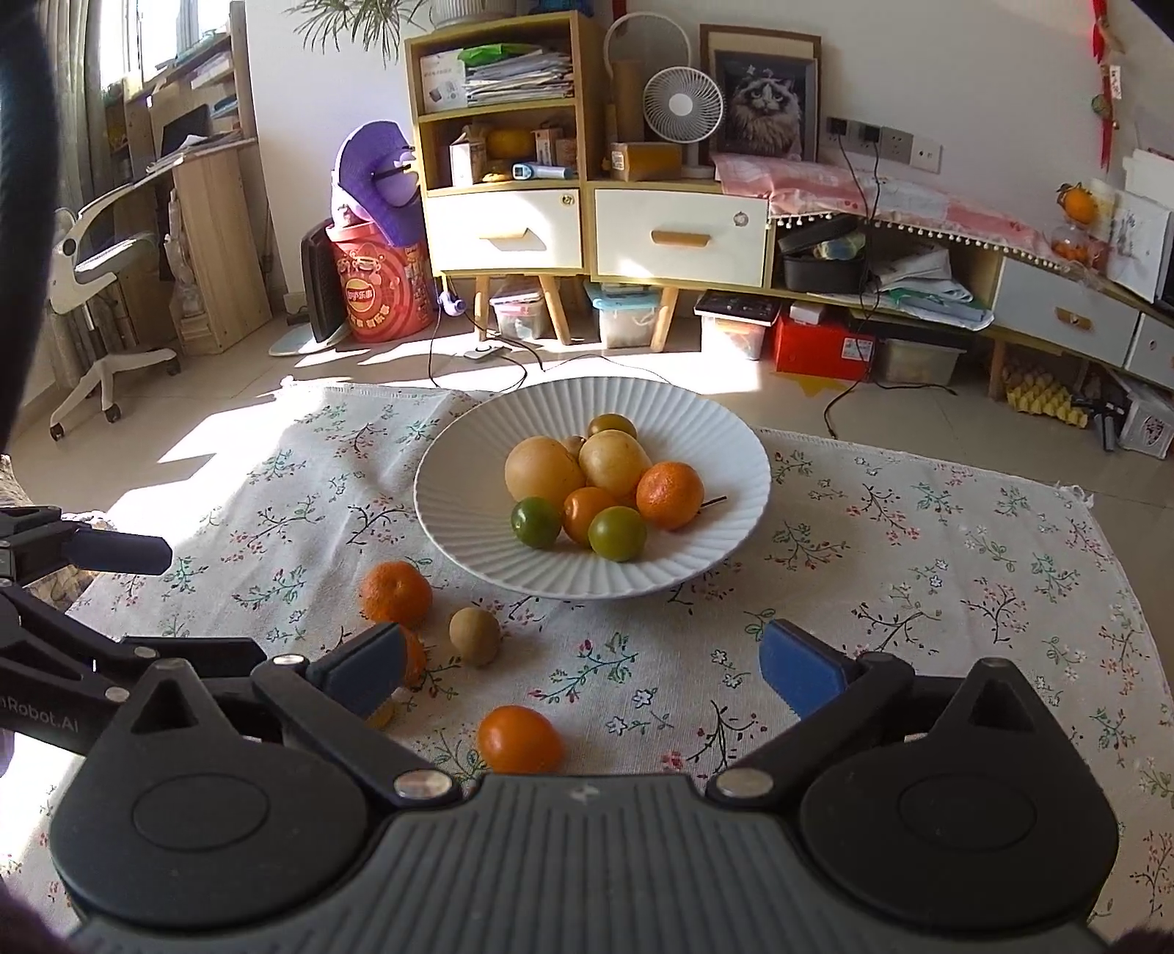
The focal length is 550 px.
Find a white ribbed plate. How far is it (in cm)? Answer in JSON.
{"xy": [462, 498], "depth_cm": 31.6}
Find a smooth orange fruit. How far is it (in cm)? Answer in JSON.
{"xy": [670, 492], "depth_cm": 28.3}
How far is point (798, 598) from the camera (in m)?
0.275
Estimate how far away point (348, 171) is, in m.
1.022
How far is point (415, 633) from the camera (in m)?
0.273
